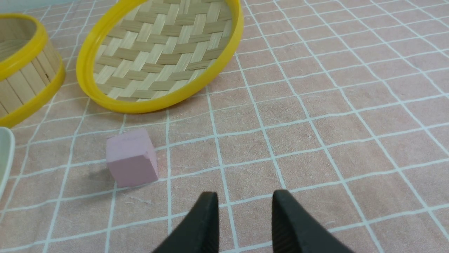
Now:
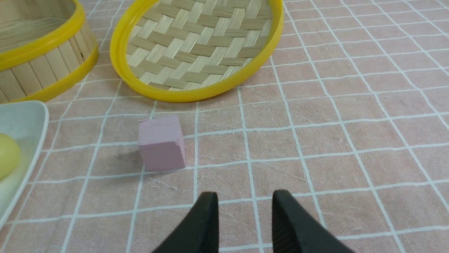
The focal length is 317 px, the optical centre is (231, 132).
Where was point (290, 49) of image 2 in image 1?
[257, 52]
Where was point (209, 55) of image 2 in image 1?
[175, 63]
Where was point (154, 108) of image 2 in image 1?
[124, 123]
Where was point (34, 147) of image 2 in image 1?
[2, 174]
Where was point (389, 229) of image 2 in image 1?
[361, 220]
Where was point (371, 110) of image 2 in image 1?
[337, 105]
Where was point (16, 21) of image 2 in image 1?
out of view
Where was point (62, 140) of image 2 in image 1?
[32, 165]
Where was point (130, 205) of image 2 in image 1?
[104, 224]
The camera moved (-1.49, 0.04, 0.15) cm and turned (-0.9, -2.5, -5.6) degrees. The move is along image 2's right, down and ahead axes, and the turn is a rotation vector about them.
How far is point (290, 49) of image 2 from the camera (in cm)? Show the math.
In image 1: (257, 52)
Lens distortion: small
With the camera's turn undone = (257, 52) rotated by (0.9, 2.5, 5.6) degrees = (279, 50)
Parallax in x = 279 - 290 = -11 px
Pixels from centre = 279 - 231 = 48 px
Depth = (focal length · move right - pixels from centre · move ahead) / parallax = (317 · (-1.49) - 48 · 0.15) / (-11) = (-472.33 - 7.2) / (-11) = -479.53 / (-11) = 43.6 cm
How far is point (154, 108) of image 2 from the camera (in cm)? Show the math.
In image 1: (124, 123)
Lens distortion: small
With the camera's turn undone = (124, 123) rotated by (0.9, 2.5, 5.6) degrees = (141, 109)
Parallax in x = 141 - 154 = -13 px
Pixels from centre = 141 - 231 = -90 px
Depth = (focal length · move right - pixels from centre · move ahead) / parallax = (317 · (-1.49) - (-90) · 0.15) / (-13) = (-472.33 - (-13.5)) / (-13) = -458.83 / (-13) = 35.3 cm
